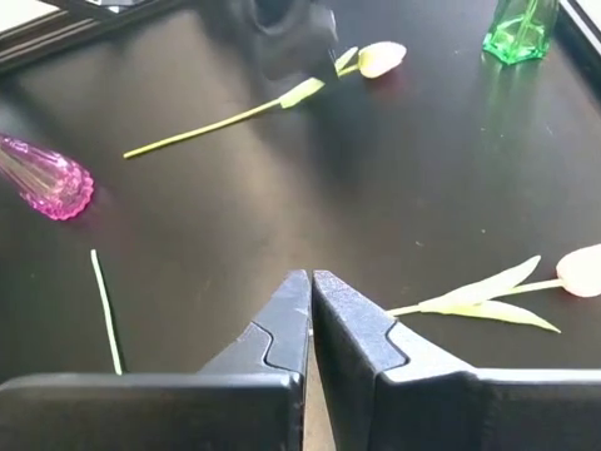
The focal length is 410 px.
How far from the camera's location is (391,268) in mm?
362

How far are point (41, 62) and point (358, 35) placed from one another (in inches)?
18.40

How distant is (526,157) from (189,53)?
410 millimetres

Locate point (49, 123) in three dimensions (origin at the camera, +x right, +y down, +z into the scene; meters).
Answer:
(-0.338, -0.137, 0.526)

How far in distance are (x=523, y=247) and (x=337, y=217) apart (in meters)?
0.159

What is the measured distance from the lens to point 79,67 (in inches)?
21.99

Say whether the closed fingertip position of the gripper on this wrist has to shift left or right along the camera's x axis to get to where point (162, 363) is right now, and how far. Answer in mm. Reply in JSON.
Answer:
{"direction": "left", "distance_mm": 132}

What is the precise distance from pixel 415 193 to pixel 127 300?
0.982 feet

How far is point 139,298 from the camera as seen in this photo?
1.305 ft

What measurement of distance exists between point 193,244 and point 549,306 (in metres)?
0.317

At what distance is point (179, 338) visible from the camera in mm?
375

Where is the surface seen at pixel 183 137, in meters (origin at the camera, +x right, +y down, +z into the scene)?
(-0.136, -0.103, 0.466)

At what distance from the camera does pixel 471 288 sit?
33.7 cm

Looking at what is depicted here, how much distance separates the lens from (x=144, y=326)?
386 millimetres

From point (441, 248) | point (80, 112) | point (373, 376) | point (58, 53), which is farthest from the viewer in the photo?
point (58, 53)

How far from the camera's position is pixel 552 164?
1.213 feet

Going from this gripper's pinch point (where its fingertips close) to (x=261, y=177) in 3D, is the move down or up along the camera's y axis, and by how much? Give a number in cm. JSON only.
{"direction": "up", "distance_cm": 6.8}

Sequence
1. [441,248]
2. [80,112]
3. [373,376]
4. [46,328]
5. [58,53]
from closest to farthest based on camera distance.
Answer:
[373,376], [441,248], [46,328], [80,112], [58,53]

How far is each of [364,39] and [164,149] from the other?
26.3cm

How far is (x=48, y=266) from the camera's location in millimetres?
436

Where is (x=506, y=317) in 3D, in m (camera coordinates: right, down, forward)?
(0.160, 0.071, 0.325)

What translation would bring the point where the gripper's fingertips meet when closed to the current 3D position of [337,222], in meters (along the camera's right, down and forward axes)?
(0.030, -0.021, 0.279)

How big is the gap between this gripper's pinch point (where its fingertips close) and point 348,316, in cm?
3.1

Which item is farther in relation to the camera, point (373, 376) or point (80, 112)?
point (80, 112)

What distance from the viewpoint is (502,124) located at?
1.294 ft

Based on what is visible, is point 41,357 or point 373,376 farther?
point 41,357
